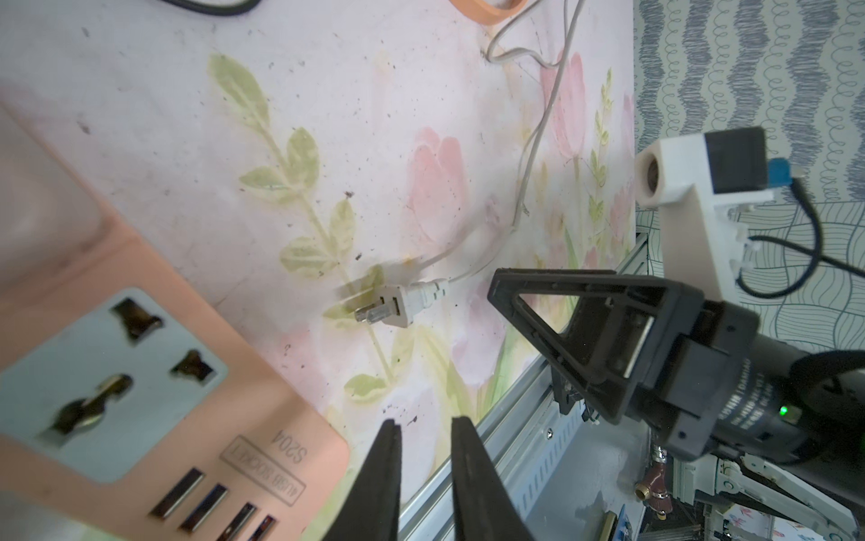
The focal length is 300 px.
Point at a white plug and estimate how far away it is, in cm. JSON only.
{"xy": [401, 301], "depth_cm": 14.1}
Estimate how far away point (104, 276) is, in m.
0.072
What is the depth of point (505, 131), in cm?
23.4
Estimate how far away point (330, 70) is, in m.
0.137
